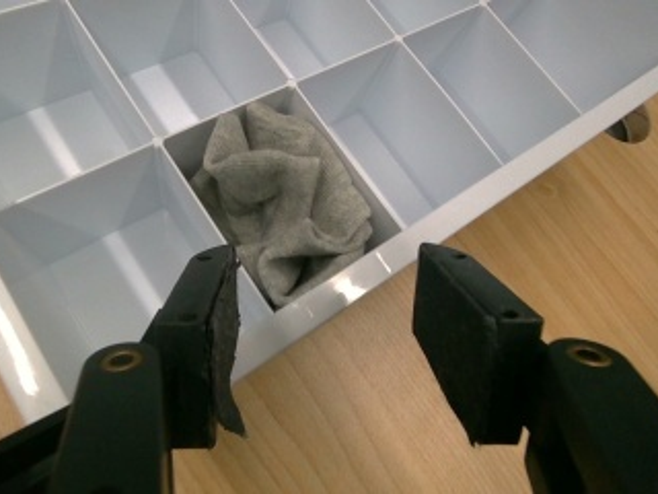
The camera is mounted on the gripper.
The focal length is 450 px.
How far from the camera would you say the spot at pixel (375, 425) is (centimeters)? Roughly 19.6cm from the viewpoint.
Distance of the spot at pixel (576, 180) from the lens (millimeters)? I'd say 282mm.
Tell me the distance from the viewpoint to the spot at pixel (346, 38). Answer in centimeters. About 22.9cm.
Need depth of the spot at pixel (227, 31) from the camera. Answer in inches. The depth is 7.9in.
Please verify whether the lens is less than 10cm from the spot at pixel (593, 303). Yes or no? No.
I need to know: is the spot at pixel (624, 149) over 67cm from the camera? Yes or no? No.
